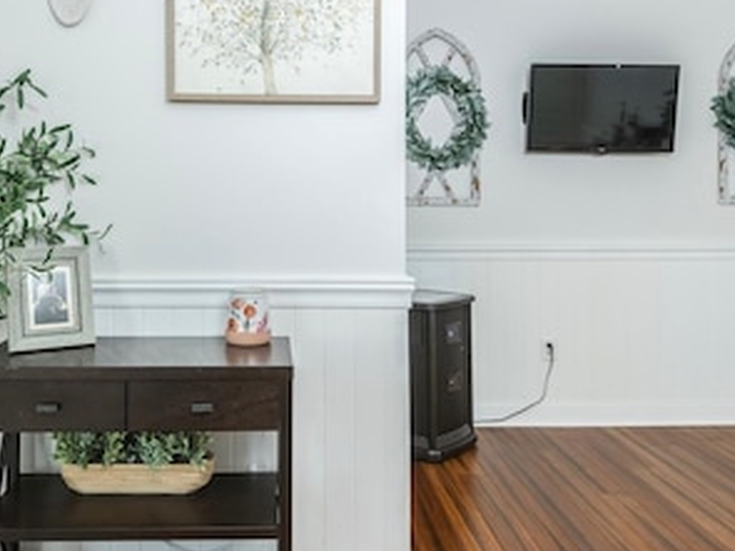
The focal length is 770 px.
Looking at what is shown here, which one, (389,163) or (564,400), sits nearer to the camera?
(389,163)

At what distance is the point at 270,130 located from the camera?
223 centimetres

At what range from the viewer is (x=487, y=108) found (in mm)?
4125

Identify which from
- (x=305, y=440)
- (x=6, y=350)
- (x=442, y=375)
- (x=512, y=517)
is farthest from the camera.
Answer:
(x=442, y=375)

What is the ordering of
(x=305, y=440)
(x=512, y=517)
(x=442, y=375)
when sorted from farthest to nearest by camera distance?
(x=442, y=375) > (x=512, y=517) > (x=305, y=440)

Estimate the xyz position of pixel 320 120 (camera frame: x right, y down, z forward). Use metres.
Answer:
(-0.14, -0.46, 2.24)

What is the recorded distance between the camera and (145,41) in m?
2.15

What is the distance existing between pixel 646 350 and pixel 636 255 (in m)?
0.50

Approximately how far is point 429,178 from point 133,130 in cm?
218

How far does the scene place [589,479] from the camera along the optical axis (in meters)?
3.56

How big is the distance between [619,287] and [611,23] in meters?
1.41

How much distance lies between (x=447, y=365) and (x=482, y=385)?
61cm

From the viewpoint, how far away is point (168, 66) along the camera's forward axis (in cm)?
215

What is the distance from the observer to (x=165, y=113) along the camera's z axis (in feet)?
7.17

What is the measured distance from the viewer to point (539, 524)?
3.07m

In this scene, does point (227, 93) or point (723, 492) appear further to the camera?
point (723, 492)

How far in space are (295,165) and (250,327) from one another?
0.50 m

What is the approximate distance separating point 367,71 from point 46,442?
147 cm

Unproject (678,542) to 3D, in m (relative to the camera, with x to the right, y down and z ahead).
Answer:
(1.06, 0.91, 3.00)

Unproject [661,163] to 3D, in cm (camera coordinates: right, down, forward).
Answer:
(154, -62, 429)

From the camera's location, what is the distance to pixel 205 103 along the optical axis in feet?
7.20

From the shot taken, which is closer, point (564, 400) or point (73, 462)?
point (73, 462)

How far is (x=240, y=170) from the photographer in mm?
2240
